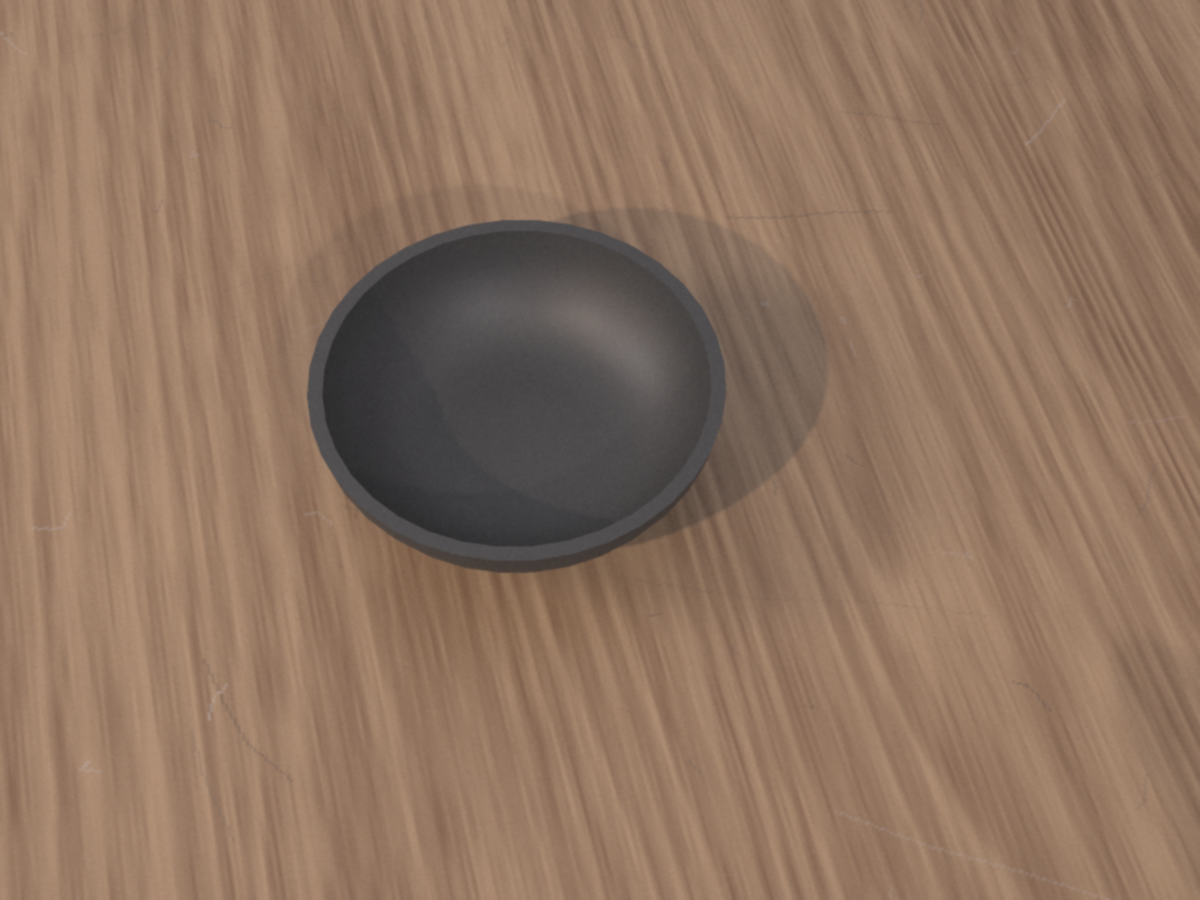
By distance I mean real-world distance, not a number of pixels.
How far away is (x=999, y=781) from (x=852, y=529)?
60 mm

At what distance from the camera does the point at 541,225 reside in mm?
389

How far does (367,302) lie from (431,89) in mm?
86

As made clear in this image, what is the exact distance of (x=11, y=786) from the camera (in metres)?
0.346

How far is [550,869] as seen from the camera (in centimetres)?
33.7

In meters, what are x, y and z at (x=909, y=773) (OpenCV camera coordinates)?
(0.058, 0.061, 0.348)

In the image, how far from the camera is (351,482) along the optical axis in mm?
353

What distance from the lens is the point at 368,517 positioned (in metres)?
0.353

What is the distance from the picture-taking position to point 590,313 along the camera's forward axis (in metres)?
0.395

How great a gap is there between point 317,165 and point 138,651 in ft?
0.422

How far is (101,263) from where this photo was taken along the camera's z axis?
1.361 ft

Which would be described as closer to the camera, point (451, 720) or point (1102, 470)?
point (451, 720)

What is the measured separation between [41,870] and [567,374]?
144mm

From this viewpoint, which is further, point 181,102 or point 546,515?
point 181,102

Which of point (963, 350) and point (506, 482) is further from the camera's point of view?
point (963, 350)

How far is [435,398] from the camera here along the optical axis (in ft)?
1.280

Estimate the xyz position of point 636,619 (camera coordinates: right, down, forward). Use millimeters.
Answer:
(7, 33, 366)
